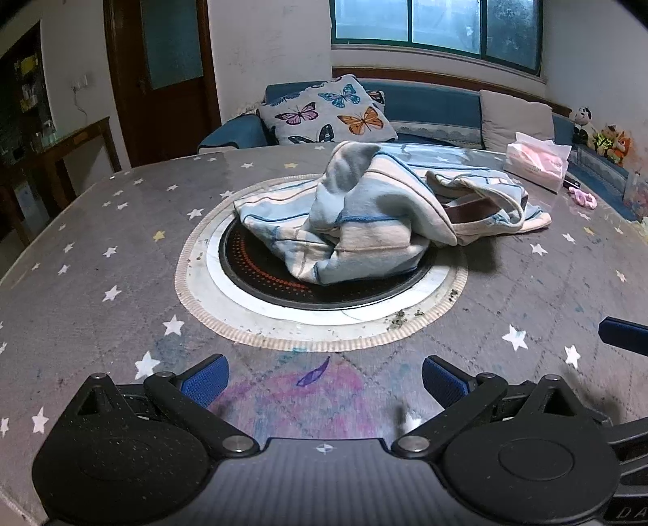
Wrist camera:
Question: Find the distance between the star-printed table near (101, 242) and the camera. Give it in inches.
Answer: I'd estimate 13.4 in.

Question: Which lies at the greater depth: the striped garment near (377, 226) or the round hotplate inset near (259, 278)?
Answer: I'd go with the round hotplate inset.

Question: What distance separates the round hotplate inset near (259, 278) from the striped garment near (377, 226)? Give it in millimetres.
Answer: They're about 117 mm apart.

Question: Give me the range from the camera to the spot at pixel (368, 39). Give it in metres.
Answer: 1.873 m from the camera.

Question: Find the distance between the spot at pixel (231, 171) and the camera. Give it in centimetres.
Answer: The depth is 47.8 cm.

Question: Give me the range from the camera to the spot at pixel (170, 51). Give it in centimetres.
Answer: Around 158.8 cm.

